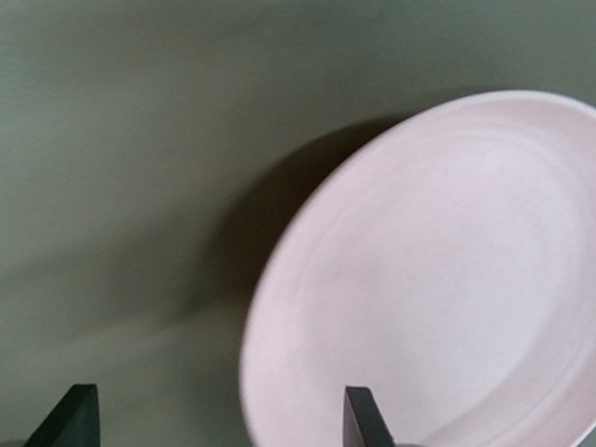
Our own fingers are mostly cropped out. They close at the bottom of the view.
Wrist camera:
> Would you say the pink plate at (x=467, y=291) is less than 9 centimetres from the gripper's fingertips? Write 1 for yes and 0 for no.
0
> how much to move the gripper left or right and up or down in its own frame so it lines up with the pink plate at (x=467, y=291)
10.9 centimetres right, 2.6 centimetres up
